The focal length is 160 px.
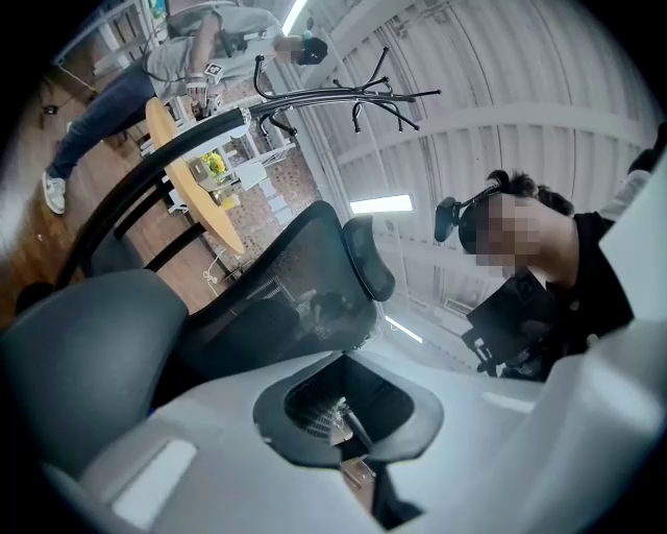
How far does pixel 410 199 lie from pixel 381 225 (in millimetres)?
1204

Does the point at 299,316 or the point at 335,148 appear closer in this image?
the point at 299,316

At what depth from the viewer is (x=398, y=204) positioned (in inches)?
64.13

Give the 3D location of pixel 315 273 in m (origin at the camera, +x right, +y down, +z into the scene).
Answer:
(-0.056, 0.013, 0.412)

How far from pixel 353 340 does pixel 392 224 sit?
6.119 ft

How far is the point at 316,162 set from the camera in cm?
244.6

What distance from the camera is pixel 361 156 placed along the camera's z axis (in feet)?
6.396

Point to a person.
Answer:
[156,72]

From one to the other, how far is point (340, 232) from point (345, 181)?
8.743 ft

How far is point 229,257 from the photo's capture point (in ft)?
6.897

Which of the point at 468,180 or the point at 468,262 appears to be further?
the point at 468,262

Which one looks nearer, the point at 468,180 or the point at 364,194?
the point at 468,180

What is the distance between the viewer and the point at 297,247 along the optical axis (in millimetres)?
361

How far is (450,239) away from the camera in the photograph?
1.849m

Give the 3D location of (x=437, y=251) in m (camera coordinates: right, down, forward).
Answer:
(1.457, -0.250, 2.055)

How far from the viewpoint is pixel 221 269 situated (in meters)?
1.964

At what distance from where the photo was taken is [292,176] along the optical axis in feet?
7.761

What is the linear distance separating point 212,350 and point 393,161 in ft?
8.217
